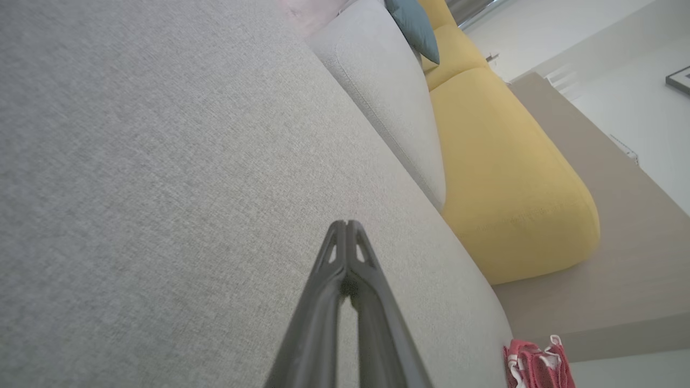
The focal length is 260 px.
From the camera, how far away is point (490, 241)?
0.743 m

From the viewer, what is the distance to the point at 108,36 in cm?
14.6

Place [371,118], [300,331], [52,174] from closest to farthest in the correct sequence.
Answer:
[300,331] < [52,174] < [371,118]

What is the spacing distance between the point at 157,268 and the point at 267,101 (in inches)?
6.43

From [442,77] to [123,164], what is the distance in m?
1.751

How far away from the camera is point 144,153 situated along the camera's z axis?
0.139m

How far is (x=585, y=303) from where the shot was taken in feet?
2.357

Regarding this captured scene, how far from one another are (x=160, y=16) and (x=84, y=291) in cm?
18.8

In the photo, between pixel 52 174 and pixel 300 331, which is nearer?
pixel 300 331

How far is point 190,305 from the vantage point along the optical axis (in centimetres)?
13.3

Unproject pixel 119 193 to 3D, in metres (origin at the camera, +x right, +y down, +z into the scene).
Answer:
(-0.110, -0.006, 0.125)

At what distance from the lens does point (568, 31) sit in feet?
5.207

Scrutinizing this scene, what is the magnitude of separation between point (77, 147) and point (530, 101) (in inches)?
71.20

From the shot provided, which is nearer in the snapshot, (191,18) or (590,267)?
(191,18)

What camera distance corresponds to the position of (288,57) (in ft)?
0.969

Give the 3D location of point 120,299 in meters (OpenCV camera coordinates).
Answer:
(-0.100, 0.042, 0.113)

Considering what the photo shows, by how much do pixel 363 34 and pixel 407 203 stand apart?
0.573m

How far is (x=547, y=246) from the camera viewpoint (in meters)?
0.715

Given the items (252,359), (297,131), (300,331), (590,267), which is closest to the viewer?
(300,331)

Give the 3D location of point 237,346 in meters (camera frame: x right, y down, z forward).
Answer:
(-0.060, 0.078, 0.144)

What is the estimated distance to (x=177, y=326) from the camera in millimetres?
127

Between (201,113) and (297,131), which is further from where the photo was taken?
(297,131)

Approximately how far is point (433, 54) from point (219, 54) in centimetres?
172.0
